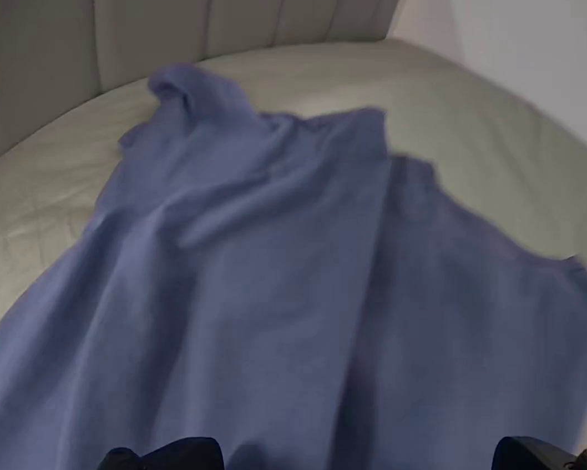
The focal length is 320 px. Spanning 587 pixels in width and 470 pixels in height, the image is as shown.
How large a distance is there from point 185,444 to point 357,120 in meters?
0.302

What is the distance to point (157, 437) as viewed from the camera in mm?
109

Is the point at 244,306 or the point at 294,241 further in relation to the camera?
the point at 294,241

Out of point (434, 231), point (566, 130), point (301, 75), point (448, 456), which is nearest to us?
point (448, 456)

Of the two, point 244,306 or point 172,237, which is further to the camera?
point 172,237

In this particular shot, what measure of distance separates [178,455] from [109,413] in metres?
0.070

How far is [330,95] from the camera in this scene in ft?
1.143

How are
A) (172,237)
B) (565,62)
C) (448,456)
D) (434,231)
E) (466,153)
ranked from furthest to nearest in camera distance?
(565,62), (466,153), (434,231), (172,237), (448,456)

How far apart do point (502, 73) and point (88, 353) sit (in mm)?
1003

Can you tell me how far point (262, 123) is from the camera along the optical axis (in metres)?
0.272

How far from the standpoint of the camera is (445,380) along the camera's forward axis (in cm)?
13.5

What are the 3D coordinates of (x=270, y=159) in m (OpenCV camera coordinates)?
(-0.018, -0.057, 0.238)

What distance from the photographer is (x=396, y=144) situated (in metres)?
0.293

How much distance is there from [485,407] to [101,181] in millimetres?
289

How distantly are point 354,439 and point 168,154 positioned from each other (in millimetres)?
226

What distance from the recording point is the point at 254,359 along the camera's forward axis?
0.445 feet

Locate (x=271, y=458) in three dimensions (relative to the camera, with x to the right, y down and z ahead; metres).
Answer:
(-0.013, 0.087, 0.104)

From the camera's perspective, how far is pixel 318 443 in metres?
0.109

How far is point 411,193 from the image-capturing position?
23.9 cm

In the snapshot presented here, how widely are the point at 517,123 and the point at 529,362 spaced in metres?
0.521

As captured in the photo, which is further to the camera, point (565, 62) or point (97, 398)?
point (565, 62)

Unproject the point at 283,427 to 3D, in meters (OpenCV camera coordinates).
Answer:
(-0.007, 0.078, 0.114)

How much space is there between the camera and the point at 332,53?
491 mm
